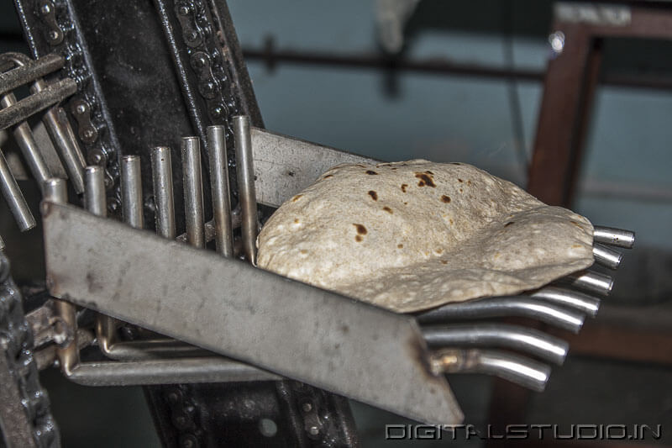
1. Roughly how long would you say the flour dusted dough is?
6.7 inches.
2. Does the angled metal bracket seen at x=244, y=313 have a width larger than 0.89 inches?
Yes.
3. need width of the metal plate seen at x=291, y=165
1.3 inches.
